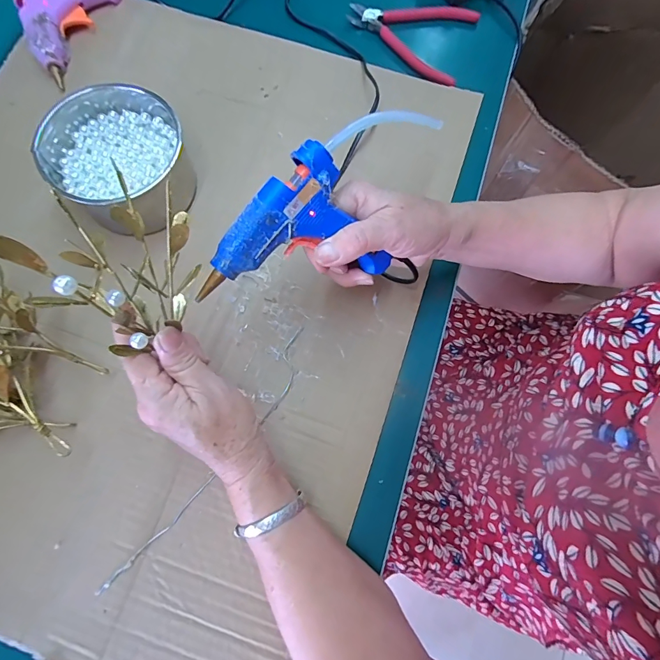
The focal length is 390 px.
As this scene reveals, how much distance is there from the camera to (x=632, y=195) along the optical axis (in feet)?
1.129

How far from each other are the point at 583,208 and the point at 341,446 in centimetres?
29.9

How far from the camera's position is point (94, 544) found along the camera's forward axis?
1.011ft

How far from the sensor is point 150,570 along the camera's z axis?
307mm

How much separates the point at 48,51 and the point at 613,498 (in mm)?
653

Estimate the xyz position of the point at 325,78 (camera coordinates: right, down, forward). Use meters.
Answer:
(-0.005, -0.283, 0.439)

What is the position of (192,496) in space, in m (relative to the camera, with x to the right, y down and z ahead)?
(-0.114, 0.138, 0.323)

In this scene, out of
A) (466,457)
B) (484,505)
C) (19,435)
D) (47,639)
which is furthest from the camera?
(466,457)

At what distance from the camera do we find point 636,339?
24.0 centimetres

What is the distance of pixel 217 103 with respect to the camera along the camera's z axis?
0.432m

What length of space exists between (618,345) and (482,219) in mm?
127

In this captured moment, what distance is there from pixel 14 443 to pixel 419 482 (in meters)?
0.417

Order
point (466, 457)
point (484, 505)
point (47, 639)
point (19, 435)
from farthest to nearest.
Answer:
point (466, 457), point (484, 505), point (19, 435), point (47, 639)

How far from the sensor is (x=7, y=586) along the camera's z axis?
30.0 centimetres

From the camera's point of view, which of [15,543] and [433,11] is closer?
[15,543]

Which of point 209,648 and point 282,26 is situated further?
point 282,26

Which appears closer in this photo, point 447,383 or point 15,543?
point 15,543

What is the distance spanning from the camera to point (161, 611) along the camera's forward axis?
0.984 ft

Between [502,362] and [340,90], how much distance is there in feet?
1.197

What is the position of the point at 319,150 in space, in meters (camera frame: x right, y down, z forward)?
(-0.007, -0.113, 0.244)

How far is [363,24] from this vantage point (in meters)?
0.473

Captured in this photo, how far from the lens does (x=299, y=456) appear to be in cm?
33.2

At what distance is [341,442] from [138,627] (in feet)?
0.678
